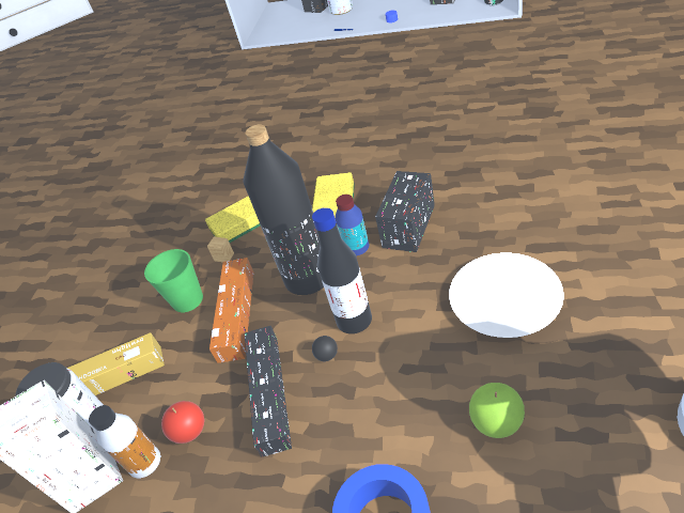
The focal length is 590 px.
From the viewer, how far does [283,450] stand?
831mm

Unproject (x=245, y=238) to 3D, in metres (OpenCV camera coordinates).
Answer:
(-0.190, -0.035, 1.175)

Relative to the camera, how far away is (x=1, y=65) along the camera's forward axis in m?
2.093

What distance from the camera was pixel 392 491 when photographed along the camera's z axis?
29.24 inches

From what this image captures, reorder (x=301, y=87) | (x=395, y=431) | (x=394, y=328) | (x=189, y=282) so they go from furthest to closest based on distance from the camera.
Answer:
(x=301, y=87) → (x=189, y=282) → (x=394, y=328) → (x=395, y=431)

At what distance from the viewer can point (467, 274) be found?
0.974 meters

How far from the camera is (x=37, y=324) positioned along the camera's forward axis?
3.679 feet

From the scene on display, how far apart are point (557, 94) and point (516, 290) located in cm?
59.1

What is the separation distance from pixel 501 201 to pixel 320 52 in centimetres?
83.5

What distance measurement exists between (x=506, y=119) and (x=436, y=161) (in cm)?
20.0

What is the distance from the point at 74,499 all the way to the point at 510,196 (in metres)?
0.864

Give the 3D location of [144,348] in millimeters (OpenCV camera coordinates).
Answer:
(-318, 149, 967)

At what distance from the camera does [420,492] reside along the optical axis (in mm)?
704

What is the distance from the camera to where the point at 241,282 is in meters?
1.031

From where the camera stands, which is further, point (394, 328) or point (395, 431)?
point (394, 328)

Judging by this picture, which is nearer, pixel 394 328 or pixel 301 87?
pixel 394 328

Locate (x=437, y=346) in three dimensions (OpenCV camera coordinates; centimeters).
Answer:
(14.7, 13.8, 90.2)

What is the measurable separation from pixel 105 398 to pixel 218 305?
0.753 feet

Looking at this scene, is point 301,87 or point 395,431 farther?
point 301,87

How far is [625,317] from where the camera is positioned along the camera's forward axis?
869 mm

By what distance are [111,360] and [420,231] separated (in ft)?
1.842

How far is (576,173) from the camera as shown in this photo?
1.113 metres

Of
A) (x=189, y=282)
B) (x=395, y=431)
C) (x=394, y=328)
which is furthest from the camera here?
(x=189, y=282)
